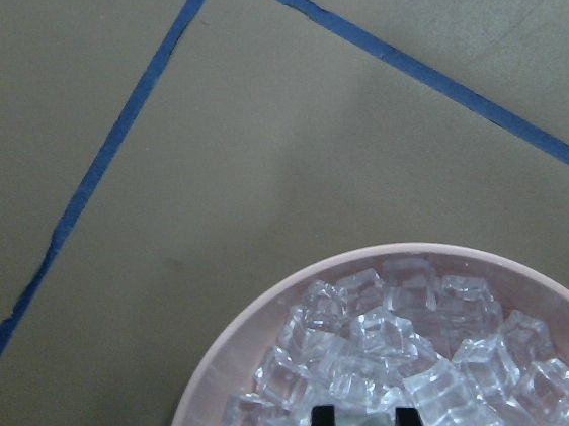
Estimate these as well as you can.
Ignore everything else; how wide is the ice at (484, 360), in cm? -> roughly 3.0 cm
